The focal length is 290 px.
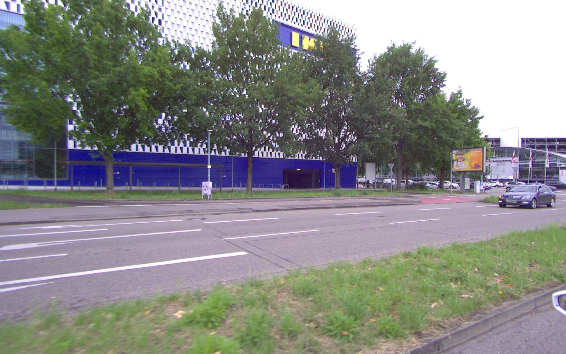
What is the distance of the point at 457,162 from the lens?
117ft

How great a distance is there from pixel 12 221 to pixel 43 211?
5.48 feet

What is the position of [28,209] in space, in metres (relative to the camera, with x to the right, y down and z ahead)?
(-10.98, 1.27, 12.42)

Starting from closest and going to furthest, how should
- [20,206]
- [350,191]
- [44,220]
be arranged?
[44,220]
[20,206]
[350,191]

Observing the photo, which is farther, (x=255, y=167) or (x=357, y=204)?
(x=255, y=167)

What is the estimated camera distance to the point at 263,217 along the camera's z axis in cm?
1133

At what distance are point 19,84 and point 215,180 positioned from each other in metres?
23.5

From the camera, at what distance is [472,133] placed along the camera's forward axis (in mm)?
43881

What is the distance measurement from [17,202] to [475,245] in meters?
18.3

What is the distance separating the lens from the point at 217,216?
39.7 feet

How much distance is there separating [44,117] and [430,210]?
23165 mm

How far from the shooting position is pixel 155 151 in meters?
34.3

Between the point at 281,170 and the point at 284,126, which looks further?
the point at 281,170

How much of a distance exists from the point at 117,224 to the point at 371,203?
14.8 metres

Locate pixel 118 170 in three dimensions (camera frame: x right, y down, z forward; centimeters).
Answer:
(-1845, -97, 3223)

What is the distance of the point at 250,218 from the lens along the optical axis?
11005 millimetres

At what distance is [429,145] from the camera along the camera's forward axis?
123ft

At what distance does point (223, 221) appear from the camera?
10.0 metres

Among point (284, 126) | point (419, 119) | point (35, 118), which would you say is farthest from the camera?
point (419, 119)

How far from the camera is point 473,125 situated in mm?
45156

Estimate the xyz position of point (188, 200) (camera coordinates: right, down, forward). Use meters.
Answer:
(-5.99, 1.26, 18.02)

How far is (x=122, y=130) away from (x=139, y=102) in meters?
5.98

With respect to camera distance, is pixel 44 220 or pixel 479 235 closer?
pixel 479 235
